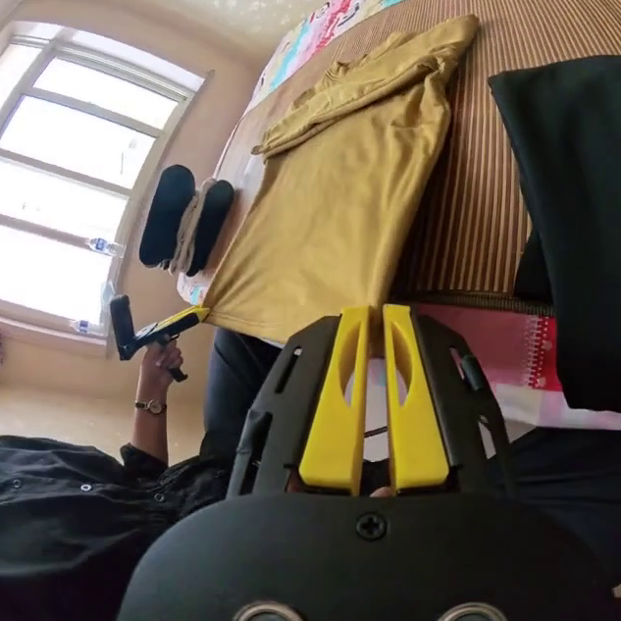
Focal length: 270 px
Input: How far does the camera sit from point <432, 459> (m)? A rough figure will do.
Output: 0.06 m
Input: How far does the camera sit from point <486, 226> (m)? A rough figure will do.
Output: 0.21 m
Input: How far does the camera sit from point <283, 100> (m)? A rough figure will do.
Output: 0.82 m
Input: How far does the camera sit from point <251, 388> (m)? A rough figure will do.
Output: 0.56 m
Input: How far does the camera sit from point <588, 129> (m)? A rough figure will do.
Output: 0.10 m
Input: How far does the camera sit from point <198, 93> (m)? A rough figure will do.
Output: 1.57 m
